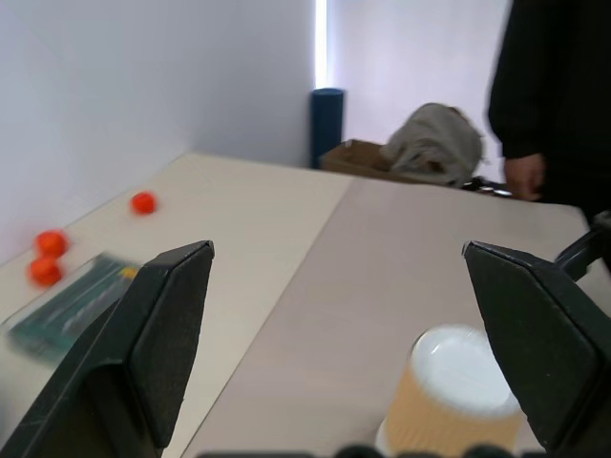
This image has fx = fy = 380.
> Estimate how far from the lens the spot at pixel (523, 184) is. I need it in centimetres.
73.4
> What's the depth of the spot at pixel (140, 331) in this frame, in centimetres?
6.1
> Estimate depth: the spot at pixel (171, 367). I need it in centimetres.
7.2
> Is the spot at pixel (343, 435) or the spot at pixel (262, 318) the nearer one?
spot at pixel (343, 435)
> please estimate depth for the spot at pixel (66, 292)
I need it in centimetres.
45.8
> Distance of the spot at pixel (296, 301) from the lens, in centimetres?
46.6
